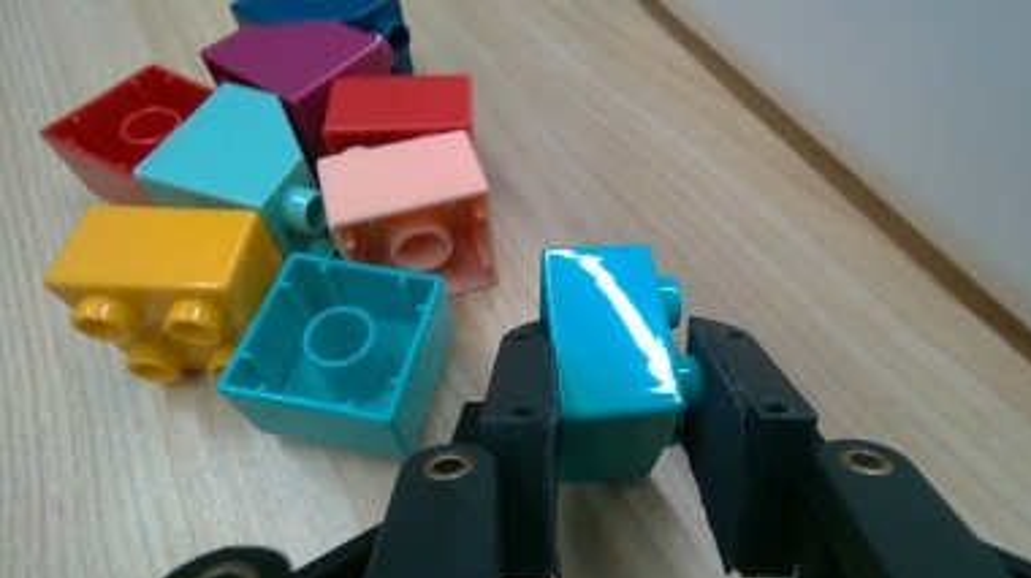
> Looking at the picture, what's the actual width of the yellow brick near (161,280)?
34 mm
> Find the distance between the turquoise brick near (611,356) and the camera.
82 mm
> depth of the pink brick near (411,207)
114 mm
